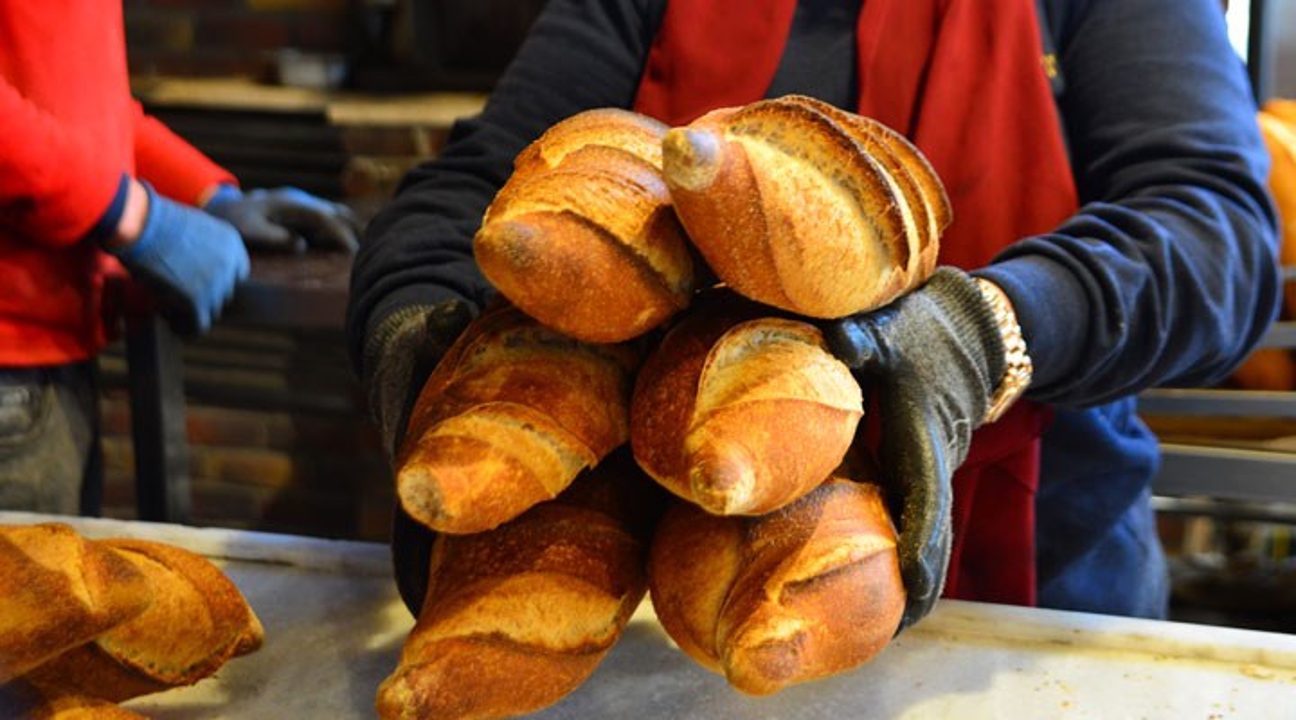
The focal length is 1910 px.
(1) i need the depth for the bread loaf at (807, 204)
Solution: 0.900 metres
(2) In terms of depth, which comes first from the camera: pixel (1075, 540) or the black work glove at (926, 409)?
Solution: the black work glove at (926, 409)
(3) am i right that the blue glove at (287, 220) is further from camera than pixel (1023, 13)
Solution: yes
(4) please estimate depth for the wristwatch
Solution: 1.064 metres
